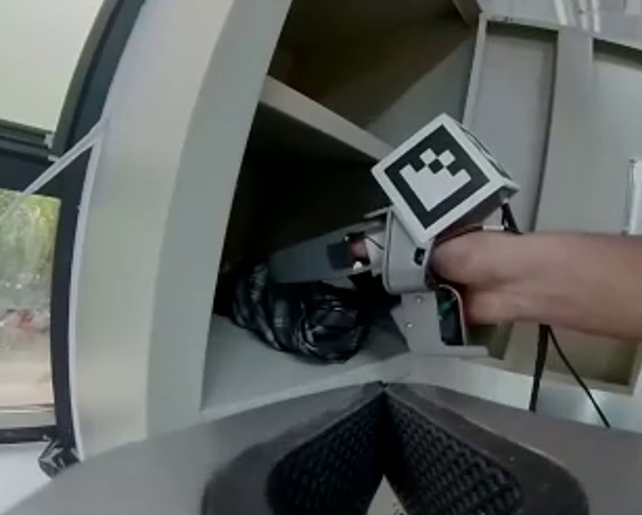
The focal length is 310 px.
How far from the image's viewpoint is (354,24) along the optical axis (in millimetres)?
432

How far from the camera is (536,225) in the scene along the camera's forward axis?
287mm

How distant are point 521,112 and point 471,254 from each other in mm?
237

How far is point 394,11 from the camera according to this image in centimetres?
36.8

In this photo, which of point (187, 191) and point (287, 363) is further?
point (287, 363)

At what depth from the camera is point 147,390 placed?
0.149 metres

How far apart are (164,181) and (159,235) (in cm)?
2.7

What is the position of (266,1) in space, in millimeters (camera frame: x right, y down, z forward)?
(-33, -132, 137)

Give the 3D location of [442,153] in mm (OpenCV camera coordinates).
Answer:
(76, -66, 184)

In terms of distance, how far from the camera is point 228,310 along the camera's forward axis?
316mm

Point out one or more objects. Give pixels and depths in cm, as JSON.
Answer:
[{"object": "umbrella", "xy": [306, 317], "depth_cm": 26.6}]

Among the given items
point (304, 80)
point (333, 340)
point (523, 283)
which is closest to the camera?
point (523, 283)

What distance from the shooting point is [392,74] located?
41.9 centimetres

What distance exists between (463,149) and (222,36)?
15.0cm

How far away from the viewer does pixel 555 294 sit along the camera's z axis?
164 millimetres

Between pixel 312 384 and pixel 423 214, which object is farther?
pixel 312 384

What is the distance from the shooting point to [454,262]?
19.6 centimetres

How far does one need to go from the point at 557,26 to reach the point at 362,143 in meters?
0.296
